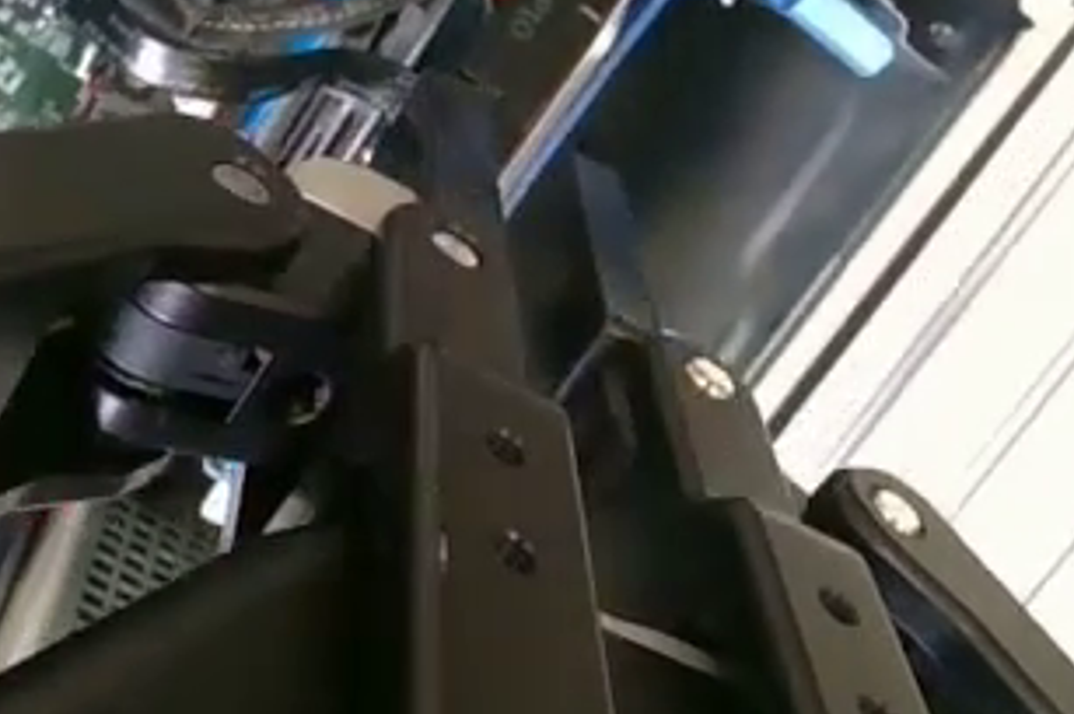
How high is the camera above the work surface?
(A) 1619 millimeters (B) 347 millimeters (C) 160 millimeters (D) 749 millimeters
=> B
